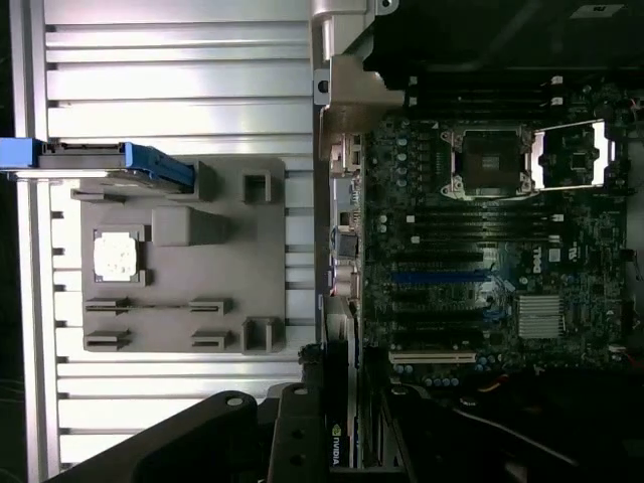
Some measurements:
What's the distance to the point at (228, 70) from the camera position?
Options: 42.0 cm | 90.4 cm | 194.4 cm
42.0 cm
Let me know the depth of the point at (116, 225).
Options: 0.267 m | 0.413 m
0.413 m
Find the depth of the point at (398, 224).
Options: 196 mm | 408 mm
408 mm
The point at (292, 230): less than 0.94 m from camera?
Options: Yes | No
Yes
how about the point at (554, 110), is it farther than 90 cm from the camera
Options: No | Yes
No
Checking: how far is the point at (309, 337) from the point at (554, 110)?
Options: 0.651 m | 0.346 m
0.346 m
